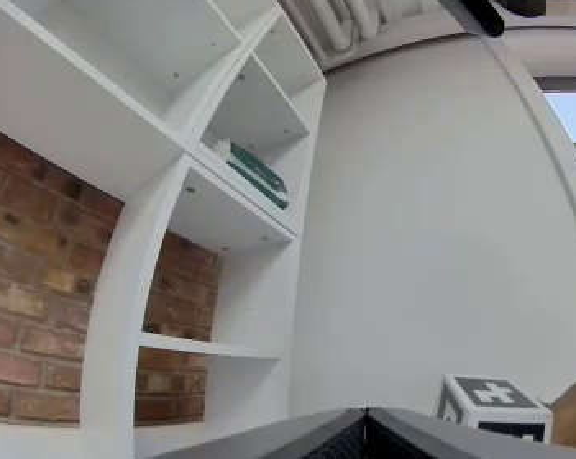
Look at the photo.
What's the z-distance of the spot at (396,389) from the camera?
A. 0.197 m
B. 0.118 m
C. 0.331 m
D. 0.556 m
D
How far is the spot at (550,131) from me, looking through this camera?
A. 0.591 m
B. 0.287 m
C. 1.217 m
A
In terms of distance to the camera, which is greater: the spot at (204,100) or the spot at (365,264)?
A. the spot at (365,264)
B. the spot at (204,100)
A
What distance is the spot at (475,169) from the camera at?
A. 0.226 m
B. 0.126 m
C. 0.405 m
D. 0.726 m
D
Need the camera-distance difference: the spot at (473,174) minus the spot at (148,227).
A. 0.384 m
B. 0.747 m
A
